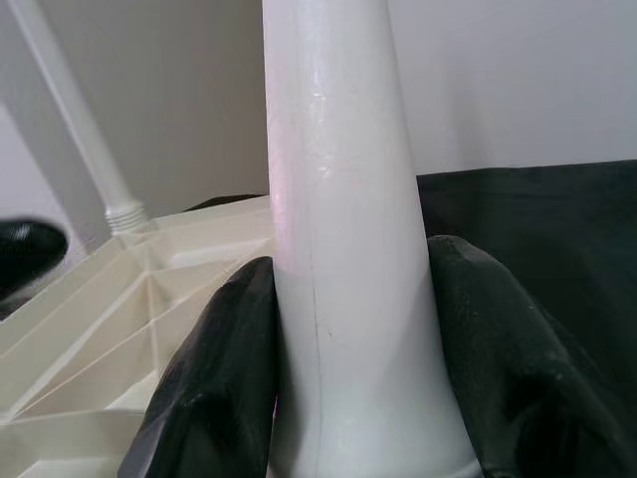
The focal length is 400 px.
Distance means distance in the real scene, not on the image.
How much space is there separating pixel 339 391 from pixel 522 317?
0.109 ft

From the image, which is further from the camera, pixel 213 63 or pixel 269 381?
pixel 213 63

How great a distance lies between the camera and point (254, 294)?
7.6cm

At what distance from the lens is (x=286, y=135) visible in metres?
0.08

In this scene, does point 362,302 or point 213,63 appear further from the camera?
point 213,63

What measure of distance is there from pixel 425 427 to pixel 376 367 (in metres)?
0.01

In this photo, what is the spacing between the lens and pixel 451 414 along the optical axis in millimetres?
74

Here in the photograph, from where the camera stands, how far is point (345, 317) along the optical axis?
0.242ft

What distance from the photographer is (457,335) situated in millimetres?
71

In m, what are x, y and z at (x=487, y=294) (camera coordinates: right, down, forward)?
(0.027, 0.010, 0.066)

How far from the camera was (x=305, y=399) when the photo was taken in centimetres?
7.4

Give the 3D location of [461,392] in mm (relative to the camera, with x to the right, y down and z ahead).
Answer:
(25, 28, 72)

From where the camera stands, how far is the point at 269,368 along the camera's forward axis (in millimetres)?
74

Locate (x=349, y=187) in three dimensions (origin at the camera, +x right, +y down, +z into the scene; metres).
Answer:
(0.006, -0.009, 0.077)

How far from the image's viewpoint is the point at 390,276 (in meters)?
0.07

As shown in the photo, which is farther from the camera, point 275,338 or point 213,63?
point 213,63

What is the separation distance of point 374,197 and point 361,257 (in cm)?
1.2

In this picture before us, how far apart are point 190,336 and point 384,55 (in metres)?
0.07

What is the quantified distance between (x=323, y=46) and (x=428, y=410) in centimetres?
7.3

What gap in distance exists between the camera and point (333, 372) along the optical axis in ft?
0.24
